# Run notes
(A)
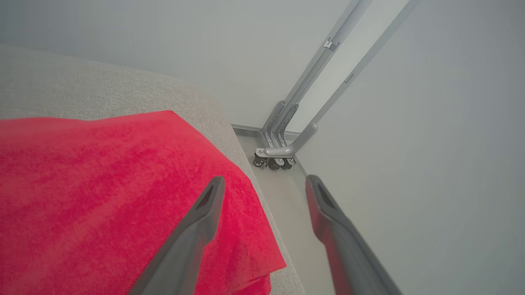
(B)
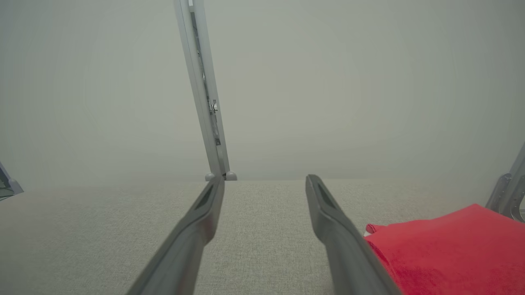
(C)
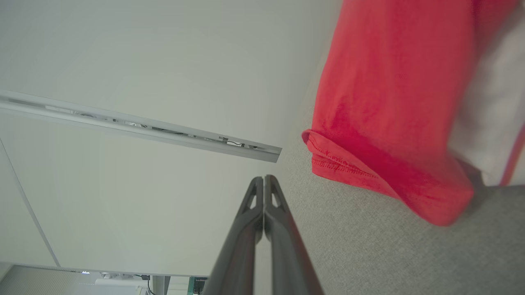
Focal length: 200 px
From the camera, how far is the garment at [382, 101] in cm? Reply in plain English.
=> The garment at [382, 101] sits about 13.3 cm away.
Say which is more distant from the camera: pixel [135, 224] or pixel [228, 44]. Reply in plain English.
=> Pixel [135, 224], I'd say.
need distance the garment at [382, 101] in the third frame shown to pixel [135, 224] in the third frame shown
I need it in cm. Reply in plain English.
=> I'd say 113.8 cm.
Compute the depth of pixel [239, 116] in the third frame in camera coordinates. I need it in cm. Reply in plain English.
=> The camera is 73.0 cm from pixel [239, 116] in the third frame.
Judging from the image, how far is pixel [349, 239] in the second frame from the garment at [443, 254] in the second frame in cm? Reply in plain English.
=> About 18.0 cm, straight-line.
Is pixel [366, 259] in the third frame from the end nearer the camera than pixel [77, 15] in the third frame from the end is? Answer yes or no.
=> Yes
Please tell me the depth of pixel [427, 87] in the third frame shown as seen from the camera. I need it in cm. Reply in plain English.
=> The depth is 10.7 cm.
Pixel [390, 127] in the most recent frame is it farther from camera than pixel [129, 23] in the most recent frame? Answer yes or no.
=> No
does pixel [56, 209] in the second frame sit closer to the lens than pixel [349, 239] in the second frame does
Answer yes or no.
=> No
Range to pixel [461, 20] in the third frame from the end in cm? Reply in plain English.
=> 41.0 cm, roughly.
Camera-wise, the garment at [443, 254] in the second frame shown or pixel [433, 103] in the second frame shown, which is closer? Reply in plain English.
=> The garment at [443, 254] in the second frame shown is closer.
